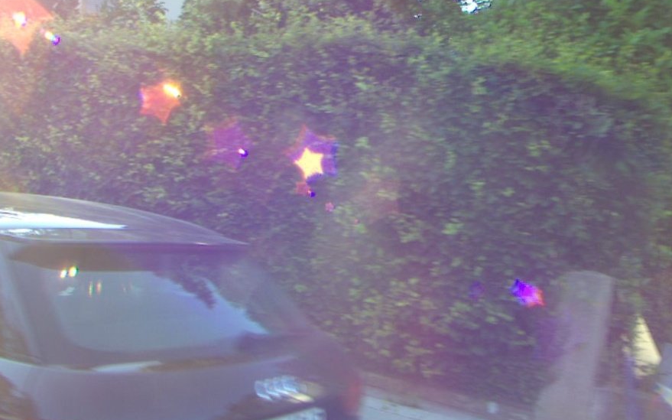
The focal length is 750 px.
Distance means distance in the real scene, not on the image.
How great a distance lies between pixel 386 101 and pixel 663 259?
3047 mm

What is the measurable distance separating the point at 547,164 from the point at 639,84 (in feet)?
3.57

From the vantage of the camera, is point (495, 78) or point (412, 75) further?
point (412, 75)

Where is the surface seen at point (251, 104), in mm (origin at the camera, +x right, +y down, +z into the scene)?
(-767, -925, 7042)

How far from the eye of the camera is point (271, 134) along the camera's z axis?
686 cm

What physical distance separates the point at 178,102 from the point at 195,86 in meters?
0.48

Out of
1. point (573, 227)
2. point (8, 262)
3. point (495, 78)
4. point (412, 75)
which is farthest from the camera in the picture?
point (412, 75)

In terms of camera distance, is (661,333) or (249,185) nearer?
(249,185)

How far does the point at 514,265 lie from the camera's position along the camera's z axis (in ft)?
18.3

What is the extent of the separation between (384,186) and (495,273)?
3.72 feet

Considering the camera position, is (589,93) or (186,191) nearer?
(589,93)

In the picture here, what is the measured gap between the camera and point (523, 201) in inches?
220

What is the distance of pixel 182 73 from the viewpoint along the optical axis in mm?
7619

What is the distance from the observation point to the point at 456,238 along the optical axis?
581cm

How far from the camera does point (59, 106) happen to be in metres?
8.61

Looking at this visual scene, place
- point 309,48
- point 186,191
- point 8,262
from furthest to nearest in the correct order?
point 186,191, point 309,48, point 8,262

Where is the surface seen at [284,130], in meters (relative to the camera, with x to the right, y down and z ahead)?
(-0.44, -0.67, 6.70)

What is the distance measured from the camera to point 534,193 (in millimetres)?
5554

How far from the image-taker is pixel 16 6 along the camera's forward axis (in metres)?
15.1

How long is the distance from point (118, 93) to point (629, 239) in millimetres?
5241

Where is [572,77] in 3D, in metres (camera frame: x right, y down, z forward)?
(1.78, -0.95, 5.60)

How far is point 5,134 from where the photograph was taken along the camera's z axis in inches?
359

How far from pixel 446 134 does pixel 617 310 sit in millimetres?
1959
